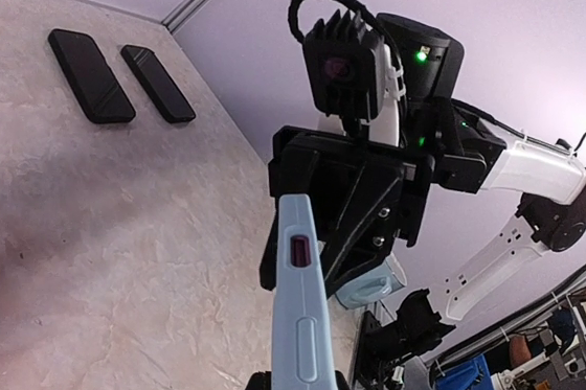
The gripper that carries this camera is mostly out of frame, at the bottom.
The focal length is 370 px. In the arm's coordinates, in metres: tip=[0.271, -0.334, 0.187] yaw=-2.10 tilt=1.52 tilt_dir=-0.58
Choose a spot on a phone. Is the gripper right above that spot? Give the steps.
Phone: at (103, 98)
Where the gripper would land: below the image
Error right in the image ≈ -0.146 m
Error up in the image ≈ 0.331 m
Image right, in the arm's axes = (cos(yaw), sin(yaw)) = (cos(-2.10), sin(-2.10)) = (-0.505, -0.863)
Image up, in the arm's axes = (-sin(yaw), cos(yaw)) = (0.863, -0.505)
Move = error right * image right + error up * image up = -0.146 * (-0.505, -0.863) + 0.331 * (0.863, -0.505) = (0.359, -0.041) m
Goal = tip + move = (0.271, -0.334) + (0.359, -0.041) = (0.630, -0.375) m
Distance to move = sqrt(0.359^2 + (-0.041)^2) = 0.361 m
Lined up (within 0.02 m)? 0.361 >= 0.02, so no
